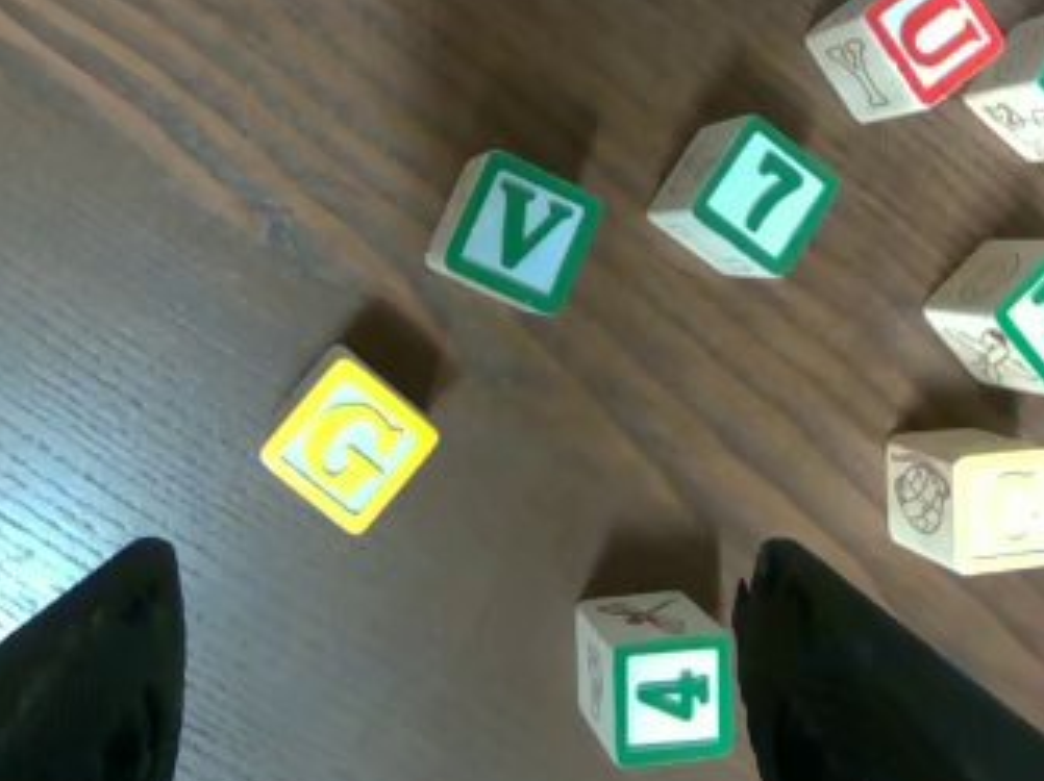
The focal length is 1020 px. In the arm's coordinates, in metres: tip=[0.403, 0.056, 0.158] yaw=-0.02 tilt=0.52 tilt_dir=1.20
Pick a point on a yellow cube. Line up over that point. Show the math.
Yellow cube: pixel (354, 442)
Going straight down, the gripper lands at: (333, 410)
Offset right in the image ≈ 0.005 m
Offset up in the image ≈ -0.007 m
Image right, in the arm's axes = (cos(yaw), sin(yaw)) = (cos(-0.02), sin(-0.02)) = (1.000, -0.020)
Image up, in the arm's axes = (-sin(yaw), cos(yaw)) = (0.020, 1.000)
Move = offset right × image right + offset up × image up = 0.005 × (1.000, -0.020) + (-0.007) × (0.020, 1.000) = (0.005, -0.007) m
Target = tip + move = (0.403, 0.056) + (0.005, -0.007) = (0.408, 0.049) m
Length of the move = √(0.005² + (-0.007)²) = 0.009 m
Lined up before moving (within 0.02 m)? 0.009 < 0.02, so yes
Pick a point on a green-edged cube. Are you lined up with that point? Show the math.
Green-edged cube: pixel (748, 192)
Going straight down, the gripper lands at: (333, 410)
Offset right in the image ≈ 0.099 m
Offset up in the image ≈ 0.051 m
Image right, in the arm's axes = (cos(yaw), sin(yaw)) = (cos(-0.02), sin(-0.02)) = (1.000, -0.020)
Image up, in the arm's axes = (-sin(yaw), cos(yaw)) = (0.020, 1.000)
Move = offset right × image right + offset up × image up = 0.099 × (1.000, -0.020) + 0.051 × (0.020, 1.000) = (0.100, 0.049) m
Target = tip + move = (0.403, 0.056) + (0.100, 0.049) = (0.503, 0.105) m
Length of the move = √(0.100² + 0.049²) = 0.111 m
Lined up (within 0.02 m)? 0.111 ≥ 0.02, so no
